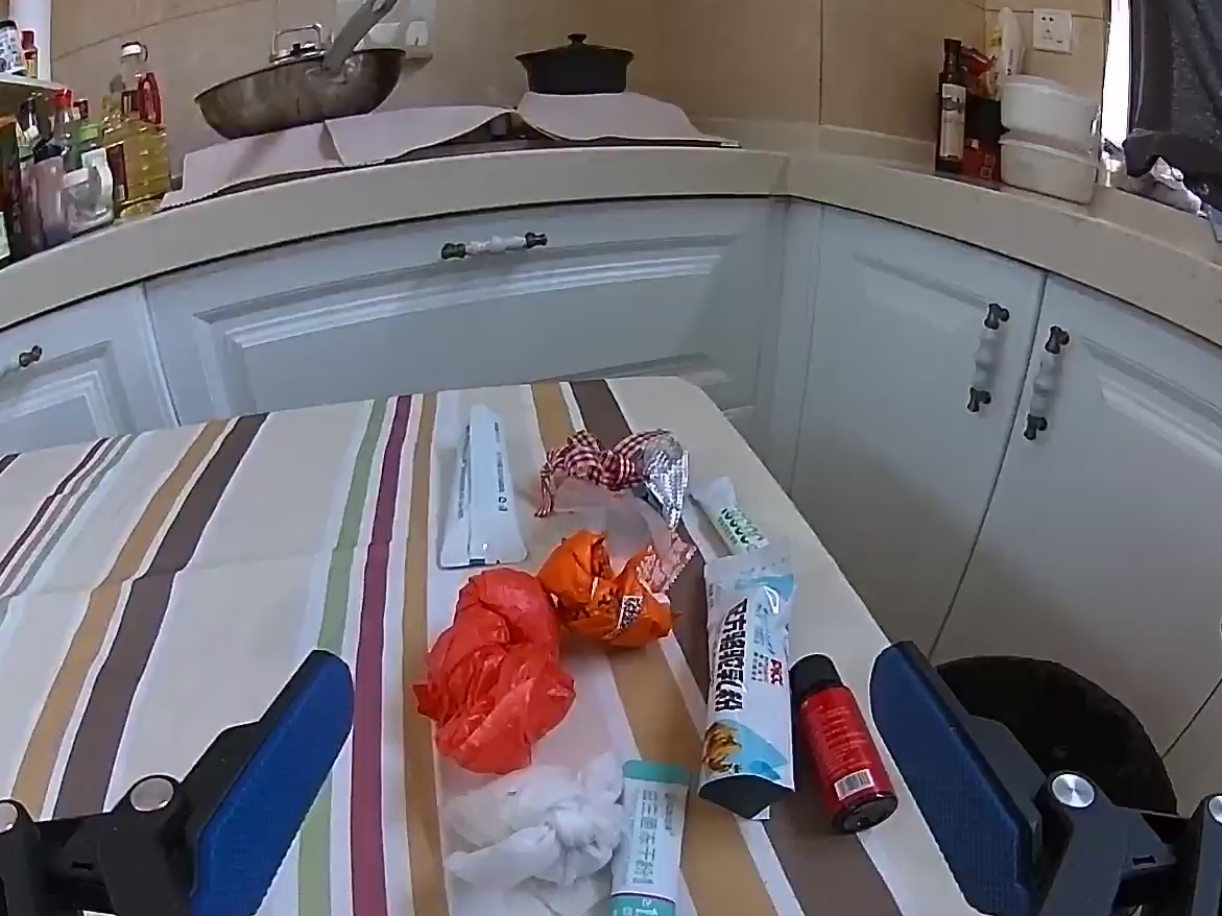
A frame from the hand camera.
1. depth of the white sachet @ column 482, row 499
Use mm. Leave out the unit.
341
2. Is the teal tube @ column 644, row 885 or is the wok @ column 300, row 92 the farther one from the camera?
wok
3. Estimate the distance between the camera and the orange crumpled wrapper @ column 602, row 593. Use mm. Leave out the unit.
242
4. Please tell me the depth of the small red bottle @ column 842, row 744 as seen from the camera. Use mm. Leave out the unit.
196
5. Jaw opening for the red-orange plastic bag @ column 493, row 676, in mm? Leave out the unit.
53
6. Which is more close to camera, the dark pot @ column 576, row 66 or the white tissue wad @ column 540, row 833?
white tissue wad
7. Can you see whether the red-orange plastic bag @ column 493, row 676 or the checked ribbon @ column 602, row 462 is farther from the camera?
checked ribbon
